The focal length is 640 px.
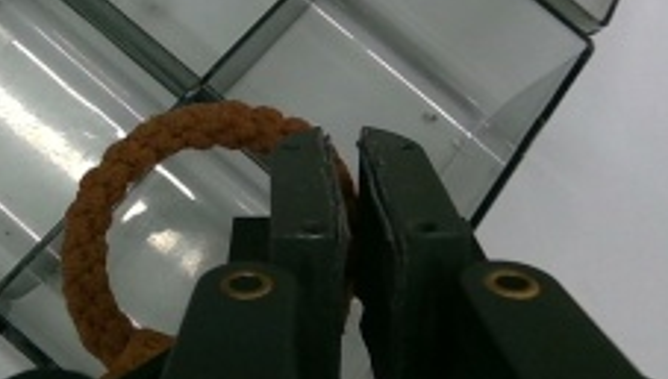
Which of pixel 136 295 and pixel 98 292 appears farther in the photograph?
pixel 136 295

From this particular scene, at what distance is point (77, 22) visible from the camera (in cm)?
15.3

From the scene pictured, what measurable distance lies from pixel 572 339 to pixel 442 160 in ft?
0.37

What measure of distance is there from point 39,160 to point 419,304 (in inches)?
4.21

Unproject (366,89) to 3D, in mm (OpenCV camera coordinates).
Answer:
(8, -27, 174)

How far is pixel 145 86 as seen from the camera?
15.4 centimetres

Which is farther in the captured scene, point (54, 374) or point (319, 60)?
point (319, 60)

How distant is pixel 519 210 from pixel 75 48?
0.12m

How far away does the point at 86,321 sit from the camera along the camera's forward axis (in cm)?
8.8

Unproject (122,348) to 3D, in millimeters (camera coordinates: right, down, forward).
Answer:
(-29, 22, 88)

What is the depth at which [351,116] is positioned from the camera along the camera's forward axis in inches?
6.73

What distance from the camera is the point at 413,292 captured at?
76 millimetres

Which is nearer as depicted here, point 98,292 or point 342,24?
point 98,292

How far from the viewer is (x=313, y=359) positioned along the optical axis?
7.6 centimetres

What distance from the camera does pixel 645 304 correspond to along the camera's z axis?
18.4cm

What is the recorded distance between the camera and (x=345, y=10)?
6.96 inches
